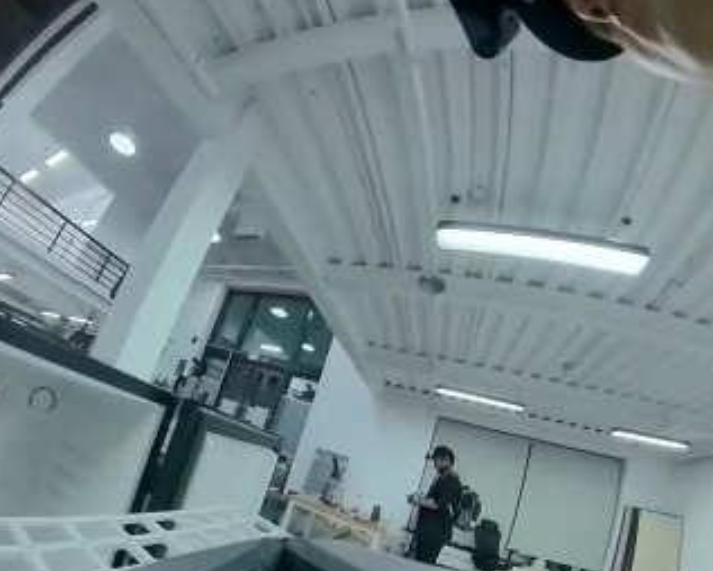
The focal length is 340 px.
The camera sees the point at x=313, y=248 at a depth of 9 feet.
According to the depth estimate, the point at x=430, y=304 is 11 feet from the camera.
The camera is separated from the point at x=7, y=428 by 1 foot.
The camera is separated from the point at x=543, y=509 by 15 feet.
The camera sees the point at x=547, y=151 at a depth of 6 feet.
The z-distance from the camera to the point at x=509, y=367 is 13 feet.
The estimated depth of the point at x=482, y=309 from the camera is 10 feet.
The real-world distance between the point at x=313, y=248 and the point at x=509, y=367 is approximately 9 feet.
